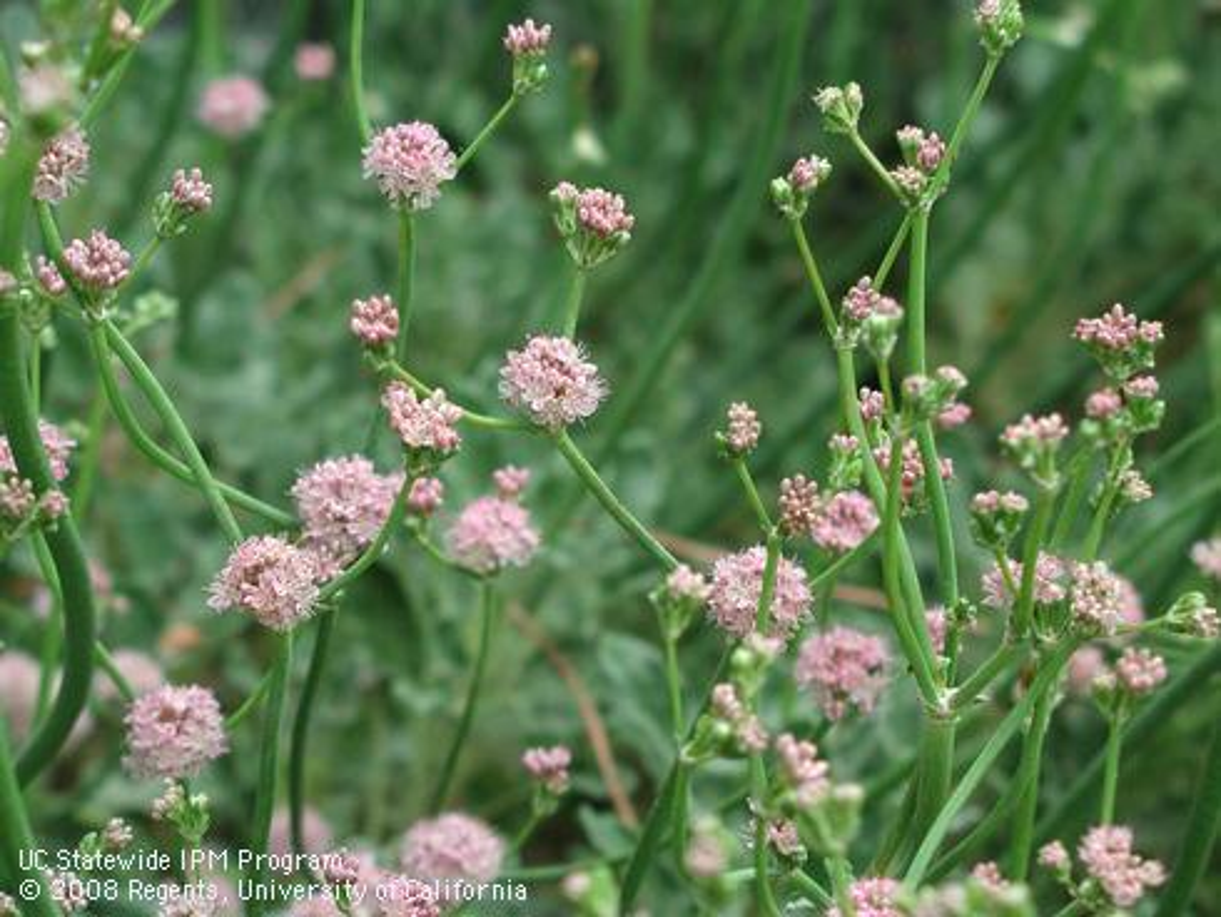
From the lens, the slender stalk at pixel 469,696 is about 57.1cm away.
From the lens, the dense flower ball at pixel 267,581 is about 47.0cm away.
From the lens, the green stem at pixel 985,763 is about 47.6cm away.
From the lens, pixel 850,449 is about 47.8cm away.
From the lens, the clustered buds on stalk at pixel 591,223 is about 48.6cm away.
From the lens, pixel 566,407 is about 47.5cm away.
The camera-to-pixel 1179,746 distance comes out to 69.3cm.
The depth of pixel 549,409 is 47.5cm.
